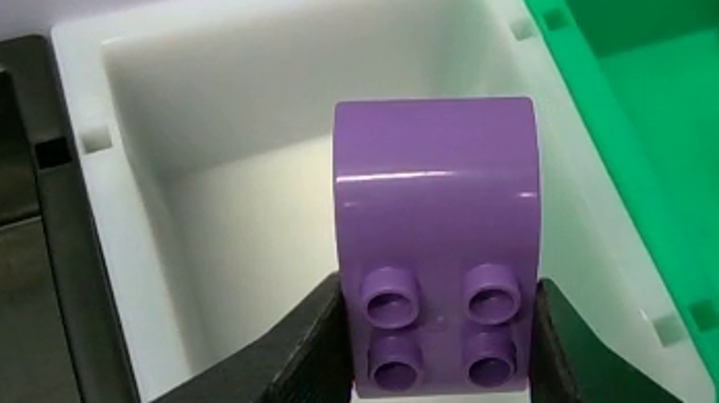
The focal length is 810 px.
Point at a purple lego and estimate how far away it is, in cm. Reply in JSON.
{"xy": [439, 176], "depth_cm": 12.2}
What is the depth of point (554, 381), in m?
0.098
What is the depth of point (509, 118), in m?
0.127
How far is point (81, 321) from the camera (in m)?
0.174
